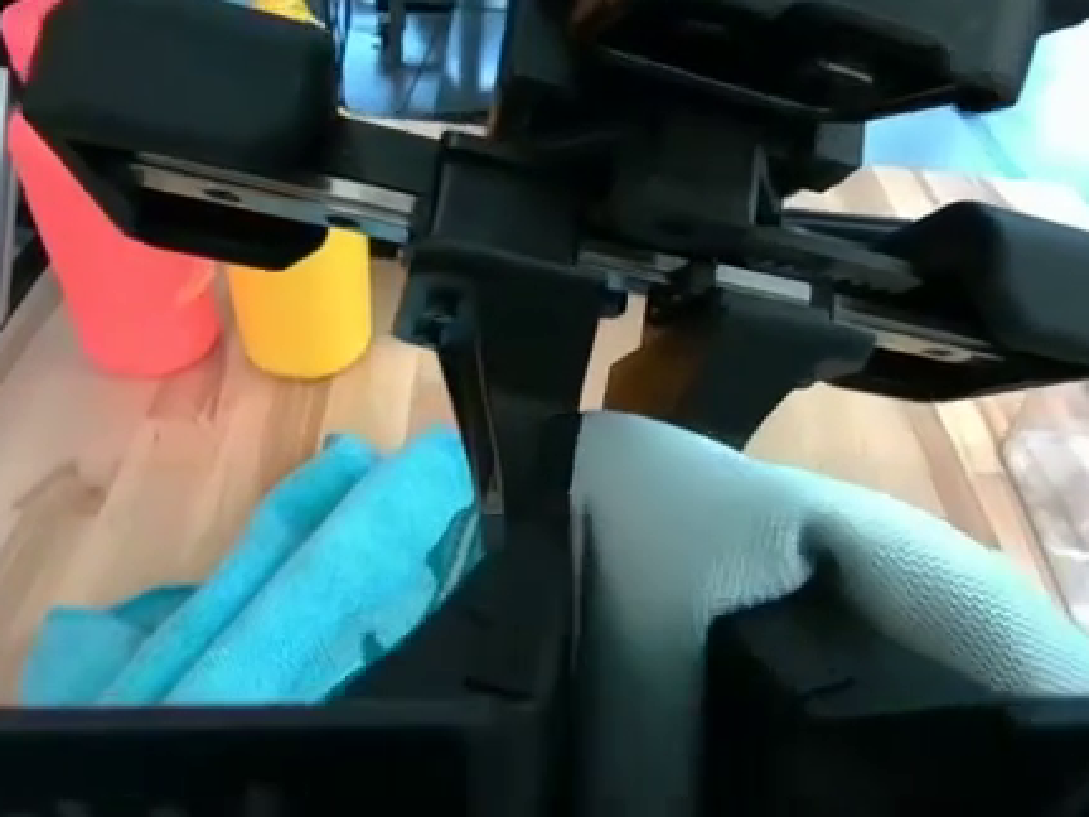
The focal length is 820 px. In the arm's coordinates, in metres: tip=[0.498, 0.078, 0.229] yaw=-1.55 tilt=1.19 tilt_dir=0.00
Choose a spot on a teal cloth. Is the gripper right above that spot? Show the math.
Teal cloth: pixel (341, 566)
Where the gripper would land: (622, 537)
Offset right in the image ≈ -0.079 m
Offset up in the image ≈ 0.124 m (measured parallel to the ground, though from here the point appears below the landing spot)
Image right, in the arm's axes = (cos(yaw), sin(yaw)) = (cos(-1.55), sin(-1.55)) = (0.021, -1.000)
Image up, in the arm's axes = (-sin(yaw), cos(yaw)) = (1.000, 0.021)
Move = offset right · image right + offset up · image up = -0.079 · (0.021, -1.000) + 0.124 · (1.000, 0.021) = (0.122, 0.082) m
New position = tip + move = (0.498, 0.078) + (0.122, 0.082) = (0.620, 0.160) m
Distance to move = √(0.122² + 0.082²) = 0.147 m
Lined up (within 0.02 m)? 0.147 ≥ 0.02, so no
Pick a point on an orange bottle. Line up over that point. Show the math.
Orange bottle: pixel (139, 293)
Where the gripper would land: (622, 537)
Offset right in the image ≈ -0.200 m
Offset up in the image ≈ 0.261 m
Image right, in the arm's axes = (cos(yaw), sin(yaw)) = (cos(-1.55), sin(-1.55)) = (0.021, -1.000)
Image up, in the arm's axes = (-sin(yaw), cos(yaw)) = (1.000, 0.021)
Move = offset right · image right + offset up · image up = -0.200 · (0.021, -1.000) + 0.261 · (1.000, 0.021) = (0.257, 0.205) m
New position = tip + move = (0.498, 0.078) + (0.257, 0.205) = (0.755, 0.283) m
Distance to move = √(0.257² + 0.205²) = 0.329 m
Lined up before moving (within 0.02 m)? 0.329 ≥ 0.02, so no
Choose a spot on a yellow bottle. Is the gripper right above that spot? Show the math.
Yellow bottle: pixel (303, 316)
Where the gripper would land: (622, 537)
Offset right in the image ≈ -0.123 m
Offset up in the image ≈ 0.270 m
Image right, in the arm's axes = (cos(yaw), sin(yaw)) = (cos(-1.55), sin(-1.55)) = (0.021, -1.000)
Image up, in the arm's axes = (-sin(yaw), cos(yaw)) = (1.000, 0.021)
Move = offset right · image right + offset up · image up = -0.123 · (0.021, -1.000) + 0.270 · (1.000, 0.021) = (0.267, 0.129) m
New position = tip + move = (0.498, 0.078) + (0.267, 0.129) = (0.765, 0.207) m
Distance to move = √(0.267² + 0.129²) = 0.297 m
Lined up (within 0.02 m)? 0.297 ≥ 0.02, so no
